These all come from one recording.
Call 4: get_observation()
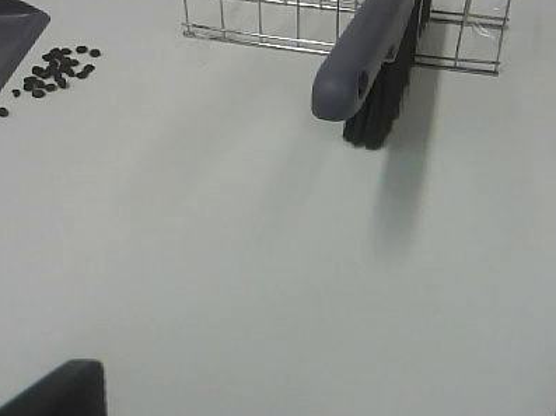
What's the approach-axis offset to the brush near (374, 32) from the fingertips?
34.9 cm
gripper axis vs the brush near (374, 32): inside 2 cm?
no
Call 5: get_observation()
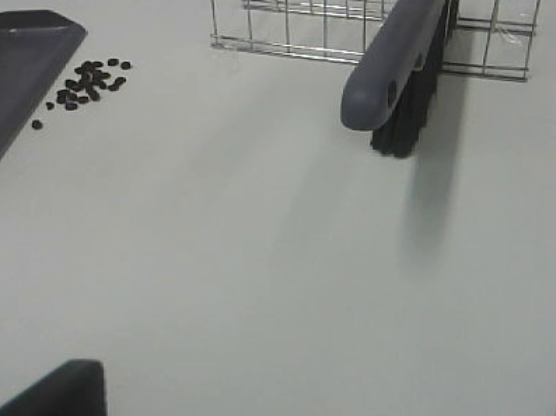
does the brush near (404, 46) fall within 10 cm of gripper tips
no
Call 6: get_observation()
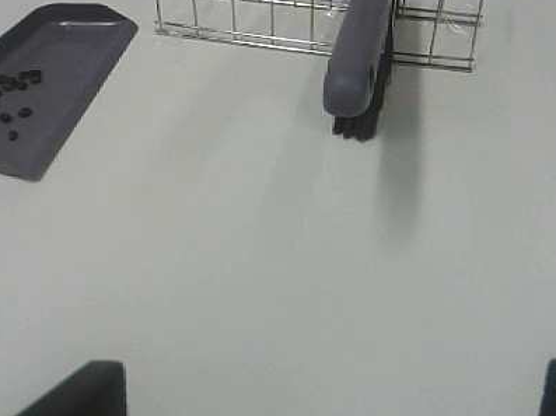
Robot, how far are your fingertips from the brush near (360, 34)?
36.1 cm
